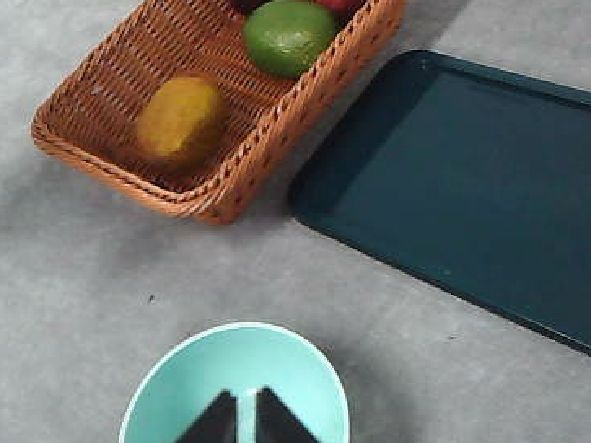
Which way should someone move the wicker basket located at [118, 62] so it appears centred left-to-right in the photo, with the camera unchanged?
right
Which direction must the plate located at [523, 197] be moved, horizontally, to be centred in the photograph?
left
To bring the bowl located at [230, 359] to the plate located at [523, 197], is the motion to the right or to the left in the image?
right
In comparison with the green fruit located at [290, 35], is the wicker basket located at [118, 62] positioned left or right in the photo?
left
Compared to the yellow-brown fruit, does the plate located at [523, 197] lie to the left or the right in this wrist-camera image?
right
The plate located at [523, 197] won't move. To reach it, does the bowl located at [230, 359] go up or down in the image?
up
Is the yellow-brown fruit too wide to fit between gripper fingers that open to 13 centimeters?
no
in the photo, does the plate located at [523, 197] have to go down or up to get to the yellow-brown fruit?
up
